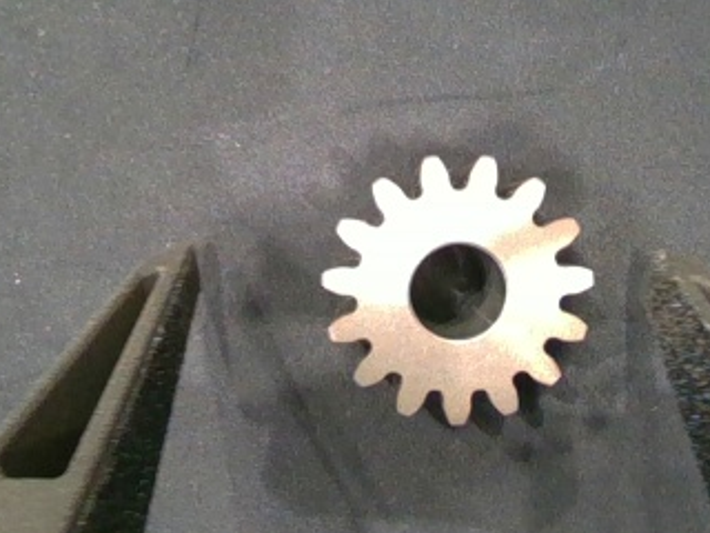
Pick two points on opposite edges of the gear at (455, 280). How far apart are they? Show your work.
True span ≈ 3.7 cm
Endpoints: (427, 157), (480, 389)
Span in the image = sqrt((480 - 427)^2 + (389 - 157)^2) = 238 px
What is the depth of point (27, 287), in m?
0.136
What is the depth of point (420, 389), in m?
0.115
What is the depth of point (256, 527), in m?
0.143
